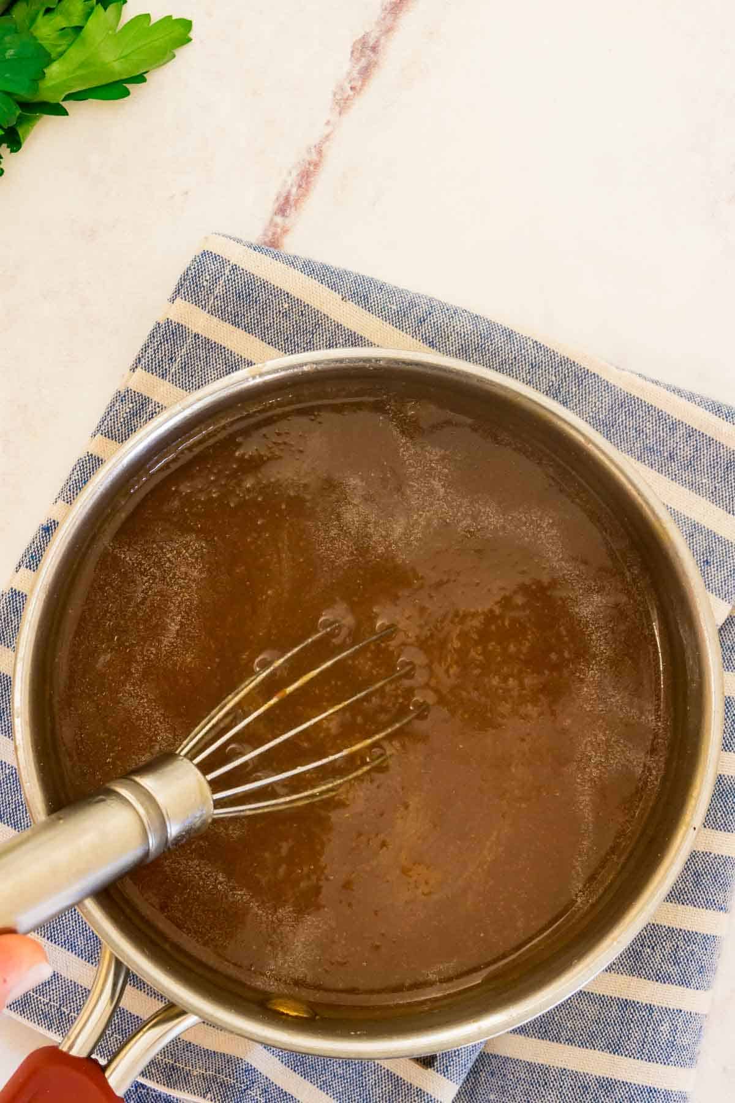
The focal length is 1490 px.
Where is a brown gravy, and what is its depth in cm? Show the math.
Location: (477, 657)
Endpoints: (279, 406), (482, 975)
Apparent size = √((482 - 279)² + (975 - 406)²) = 604 px
Real size ≈ 17.2 cm
Depth = focal length · real size / apparent size = 1490 · 17.2 / 604 = 42.4 cm
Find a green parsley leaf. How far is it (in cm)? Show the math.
Location: (108, 89)
Endpoints: (64, 100), (144, 81)
Apparent size = √((144 - 64)² + (100 - 81)²) = 82 px
Real size ≈ 2.7 cm
Depth = focal length · real size / apparent size = 1490 · 2.7 / 82 = 49.1 cm
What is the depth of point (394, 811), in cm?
41.6
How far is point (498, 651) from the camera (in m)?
0.420
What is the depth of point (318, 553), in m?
0.422
